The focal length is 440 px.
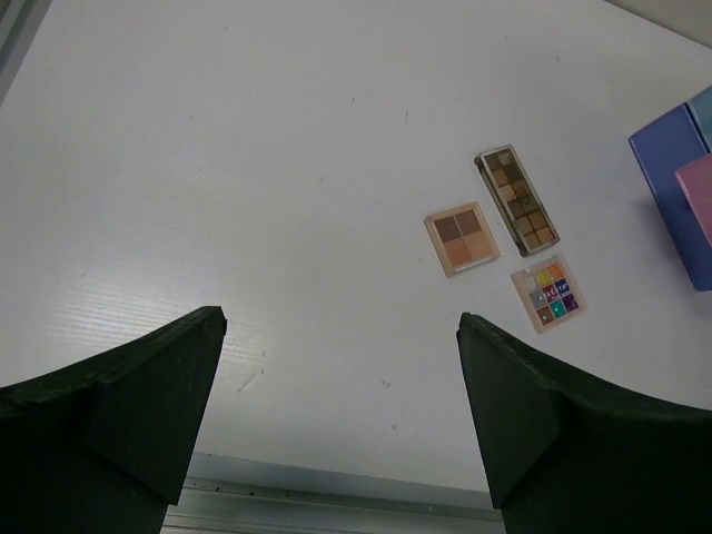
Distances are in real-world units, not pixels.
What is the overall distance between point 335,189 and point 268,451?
0.831ft

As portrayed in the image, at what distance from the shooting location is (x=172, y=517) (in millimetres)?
342

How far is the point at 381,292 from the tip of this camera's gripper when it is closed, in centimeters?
28.4

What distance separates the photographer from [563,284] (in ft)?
1.626

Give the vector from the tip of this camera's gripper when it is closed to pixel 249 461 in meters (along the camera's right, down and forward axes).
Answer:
(-0.083, 0.143, 0.216)

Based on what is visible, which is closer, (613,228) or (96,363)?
(96,363)

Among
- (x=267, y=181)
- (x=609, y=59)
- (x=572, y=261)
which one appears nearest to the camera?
(x=267, y=181)

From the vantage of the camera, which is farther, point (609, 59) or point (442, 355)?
point (609, 59)

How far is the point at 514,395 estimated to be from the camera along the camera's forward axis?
0.098m

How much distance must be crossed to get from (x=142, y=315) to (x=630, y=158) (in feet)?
2.017

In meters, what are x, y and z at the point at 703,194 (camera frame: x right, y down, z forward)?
(0.373, -0.083, 0.464)

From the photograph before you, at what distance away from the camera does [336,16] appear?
0.502m

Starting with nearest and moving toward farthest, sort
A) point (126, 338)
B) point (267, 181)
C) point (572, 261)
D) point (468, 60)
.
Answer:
point (126, 338)
point (267, 181)
point (572, 261)
point (468, 60)

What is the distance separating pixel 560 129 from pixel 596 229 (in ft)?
0.449

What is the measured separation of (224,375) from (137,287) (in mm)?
106

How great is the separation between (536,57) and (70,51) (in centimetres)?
54.3

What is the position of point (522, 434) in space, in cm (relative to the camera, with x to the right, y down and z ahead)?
(3.5, 3.5, 9.3)

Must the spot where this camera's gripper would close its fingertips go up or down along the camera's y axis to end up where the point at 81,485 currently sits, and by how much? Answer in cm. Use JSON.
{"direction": "down", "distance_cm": 2.0}

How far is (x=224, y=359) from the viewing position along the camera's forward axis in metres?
0.378

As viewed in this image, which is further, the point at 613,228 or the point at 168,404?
the point at 613,228

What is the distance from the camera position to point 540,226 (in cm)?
50.2

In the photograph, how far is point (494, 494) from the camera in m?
0.111

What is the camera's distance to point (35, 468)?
64mm

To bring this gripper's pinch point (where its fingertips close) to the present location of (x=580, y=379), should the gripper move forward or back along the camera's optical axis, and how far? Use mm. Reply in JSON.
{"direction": "back", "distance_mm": 62}

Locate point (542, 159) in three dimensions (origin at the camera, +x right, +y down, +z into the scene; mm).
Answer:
(228, -137, 533)

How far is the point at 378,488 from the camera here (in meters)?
0.390

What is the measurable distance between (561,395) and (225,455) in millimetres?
344
